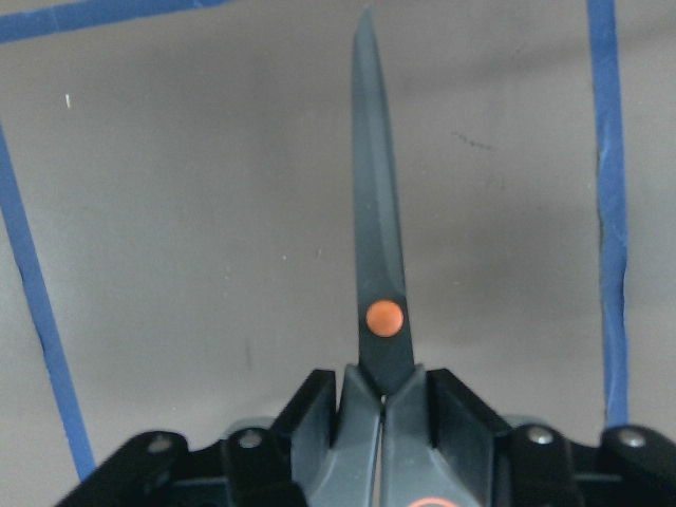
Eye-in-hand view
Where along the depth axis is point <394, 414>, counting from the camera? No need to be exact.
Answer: Looks like 5 in.
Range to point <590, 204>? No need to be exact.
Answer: Roughly 8 in from the viewpoint.
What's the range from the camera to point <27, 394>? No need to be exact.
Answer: Roughly 9 in.
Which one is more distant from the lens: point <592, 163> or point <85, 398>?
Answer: My answer is point <85, 398>.
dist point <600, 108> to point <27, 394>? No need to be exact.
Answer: Roughly 11 in.
